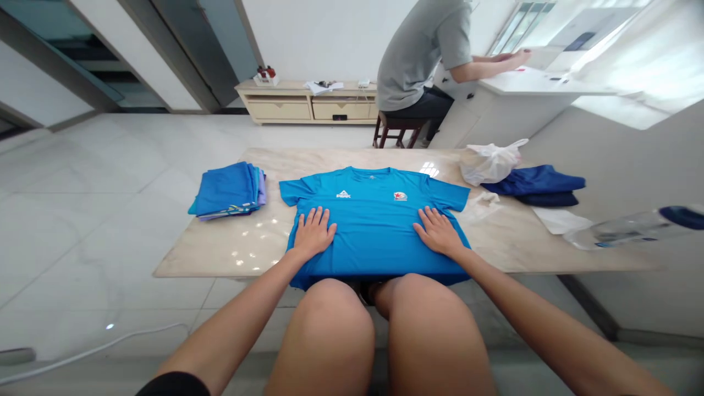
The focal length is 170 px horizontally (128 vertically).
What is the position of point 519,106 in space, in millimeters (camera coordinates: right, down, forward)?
(739, -532, 740)

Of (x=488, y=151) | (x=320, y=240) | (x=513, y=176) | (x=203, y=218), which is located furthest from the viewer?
(x=513, y=176)

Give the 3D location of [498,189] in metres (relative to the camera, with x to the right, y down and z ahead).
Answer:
(0.541, -0.046, 0.619)

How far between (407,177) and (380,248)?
1.286 feet

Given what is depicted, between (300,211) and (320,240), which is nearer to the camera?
(320,240)

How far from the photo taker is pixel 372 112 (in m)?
1.721

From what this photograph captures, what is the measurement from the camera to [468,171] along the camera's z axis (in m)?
0.633

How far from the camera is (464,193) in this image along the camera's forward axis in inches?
24.34

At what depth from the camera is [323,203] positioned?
57.2cm

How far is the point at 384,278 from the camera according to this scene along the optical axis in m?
0.419

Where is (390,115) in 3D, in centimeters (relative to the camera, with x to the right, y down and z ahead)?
(25.5, -68.4, 105.5)

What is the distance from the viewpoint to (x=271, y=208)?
0.569 metres

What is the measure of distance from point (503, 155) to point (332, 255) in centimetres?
69.3

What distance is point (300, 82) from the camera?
61.85 inches

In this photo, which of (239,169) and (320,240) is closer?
(320,240)

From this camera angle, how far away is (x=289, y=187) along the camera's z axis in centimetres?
62.4

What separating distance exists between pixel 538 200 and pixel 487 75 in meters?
0.801

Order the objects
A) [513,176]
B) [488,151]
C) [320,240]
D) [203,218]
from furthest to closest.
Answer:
1. [513,176]
2. [488,151]
3. [203,218]
4. [320,240]

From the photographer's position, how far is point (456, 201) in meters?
0.587

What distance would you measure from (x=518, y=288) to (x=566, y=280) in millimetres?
1037

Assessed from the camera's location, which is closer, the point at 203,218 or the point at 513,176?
the point at 203,218

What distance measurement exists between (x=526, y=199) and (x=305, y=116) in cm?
194.6

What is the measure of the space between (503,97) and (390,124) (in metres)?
0.560
